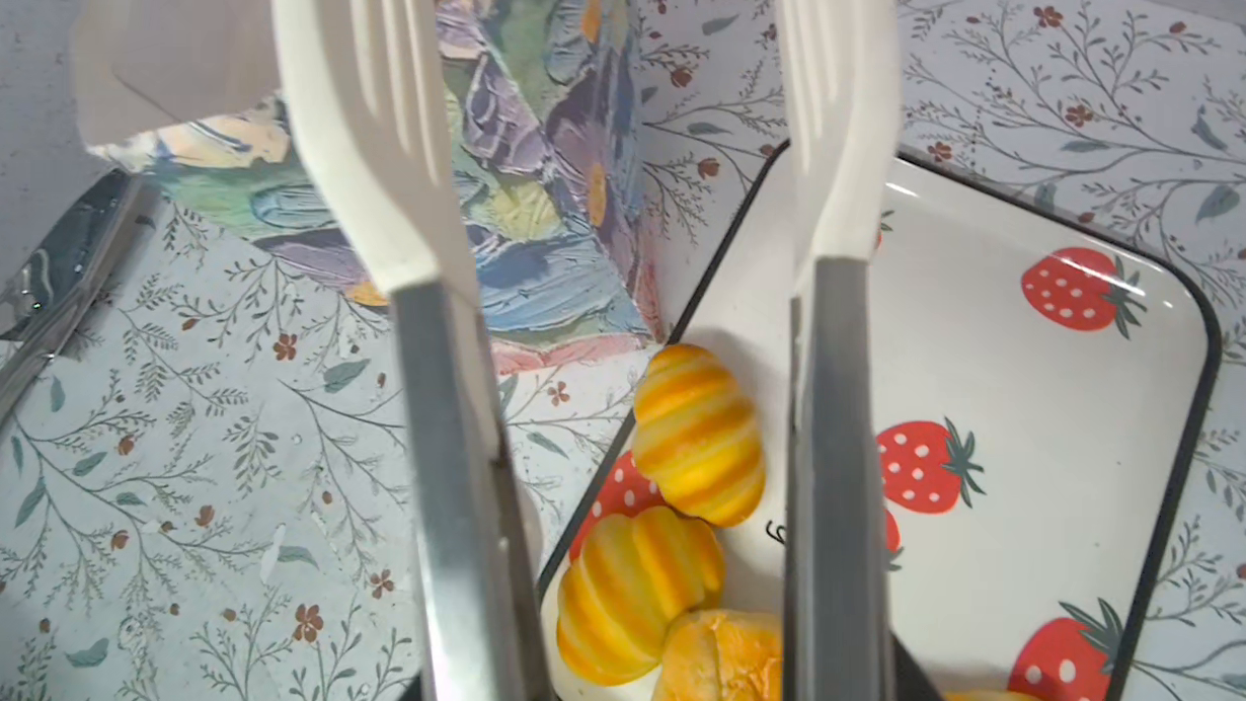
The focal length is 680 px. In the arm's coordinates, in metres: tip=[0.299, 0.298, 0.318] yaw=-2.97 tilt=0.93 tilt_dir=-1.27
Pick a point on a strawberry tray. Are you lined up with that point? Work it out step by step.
Strawberry tray: at (1039, 393)
Going straight down, the gripper lands at: (759, 629)
Error right in the picture ≈ 0.160 m
Error up in the picture ≈ 0.108 m
Picture right, in the arm's axes = (cos(yaw), sin(yaw)) = (cos(-2.97), sin(-2.97)) = (-0.985, -0.171)
Picture up, in the arm's axes = (-sin(yaw), cos(yaw)) = (0.171, -0.985)
Move = error right · picture right + error up · picture up = 0.160 · (-0.985, -0.171) + 0.108 · (0.171, -0.985) = (-0.139, -0.134) m
Goal = tip + move = (0.299, 0.298) + (-0.139, -0.134) = (0.160, 0.164) m
Distance to move = √((-0.139)² + (-0.134)²) = 0.193 m
Lined up (within 0.02 m)? 0.193 ≥ 0.02, so no
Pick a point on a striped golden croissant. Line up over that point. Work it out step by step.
Striped golden croissant: at (695, 444)
Going straight down, the gripper lands at: (759, 629)
Error right in the picture ≈ -0.026 m
Error up in the picture ≈ 0.078 m
Picture right, in the arm's axes = (cos(yaw), sin(yaw)) = (cos(-2.97), sin(-2.97)) = (-0.985, -0.171)
Picture up, in the arm's axes = (-sin(yaw), cos(yaw)) = (0.171, -0.985)
Move = error right · picture right + error up · picture up = -0.026 · (-0.985, -0.171) + 0.078 · (0.171, -0.985) = (0.039, -0.072) m
Goal = tip + move = (0.299, 0.298) + (0.039, -0.072) = (0.338, 0.226) m
Distance to move = √(0.039² + (-0.072)²) = 0.082 m
Lined up already (within 0.02 m)? 0.082 ≥ 0.02, so no
